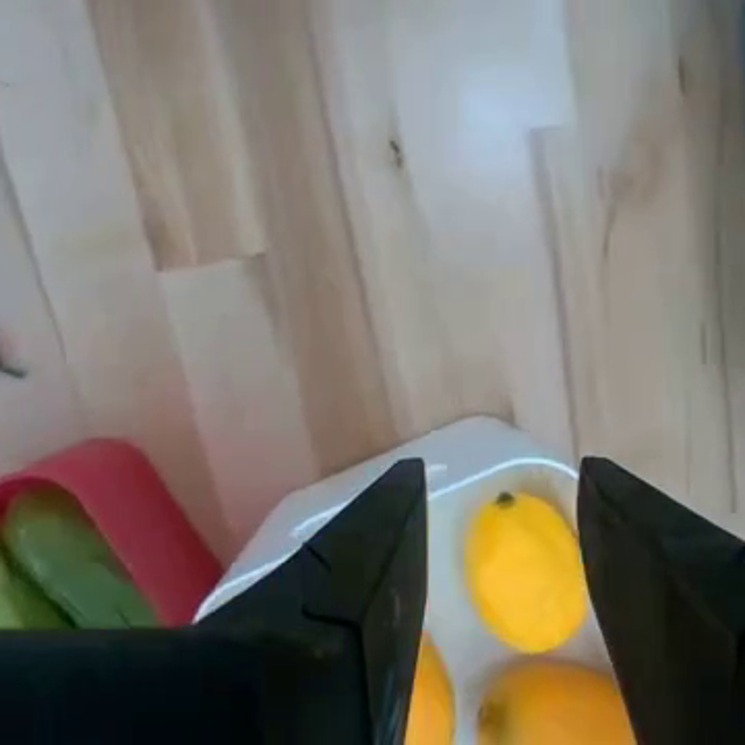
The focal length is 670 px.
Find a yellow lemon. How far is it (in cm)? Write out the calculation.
Location: (522, 570)
Edge pixels: (508, 492), (539, 650)
Apparent size = √((539 − 508)² + (650 − 492)²) = 161 px
Actual size ≈ 6.6 cm
Depth = focal length × actual size / apparent size = 670 × 6.6 / 161 = 27.5 cm
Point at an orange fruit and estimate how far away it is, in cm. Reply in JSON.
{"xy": [539, 702], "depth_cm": 28.1}
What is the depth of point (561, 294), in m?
0.282
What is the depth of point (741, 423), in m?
0.302
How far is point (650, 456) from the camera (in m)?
0.302
